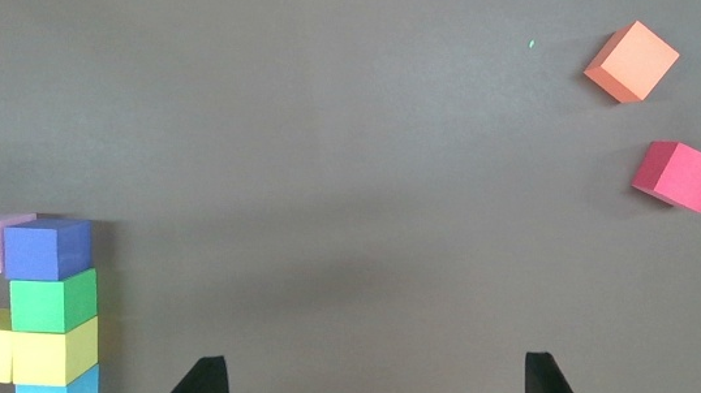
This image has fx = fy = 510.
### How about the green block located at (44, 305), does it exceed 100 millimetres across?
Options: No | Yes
No

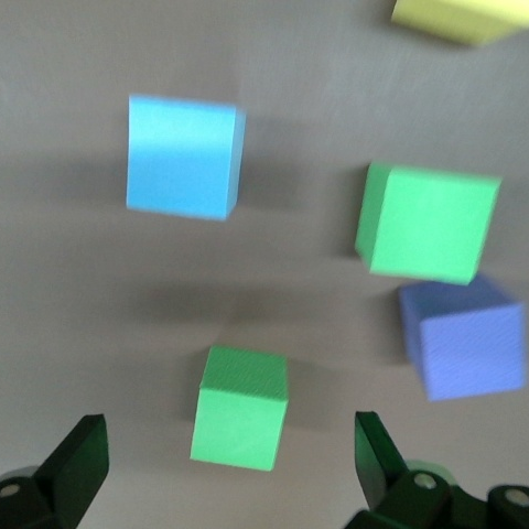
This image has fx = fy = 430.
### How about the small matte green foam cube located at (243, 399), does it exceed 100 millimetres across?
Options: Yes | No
No

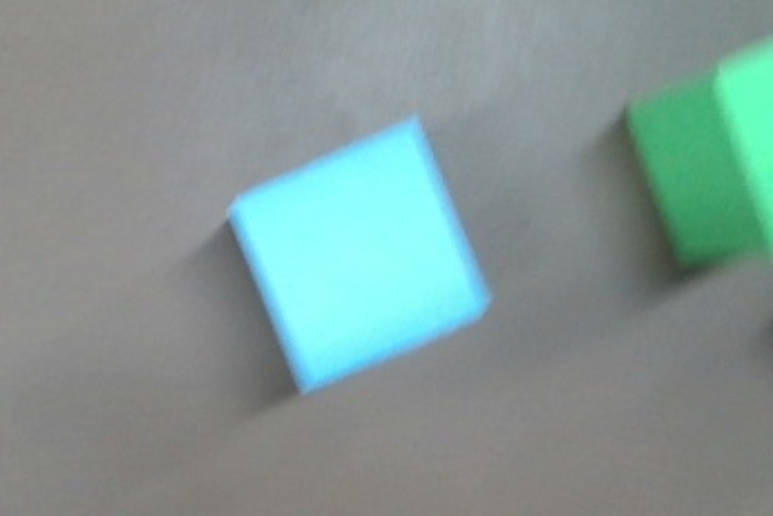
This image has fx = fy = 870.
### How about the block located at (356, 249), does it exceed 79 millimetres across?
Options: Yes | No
No

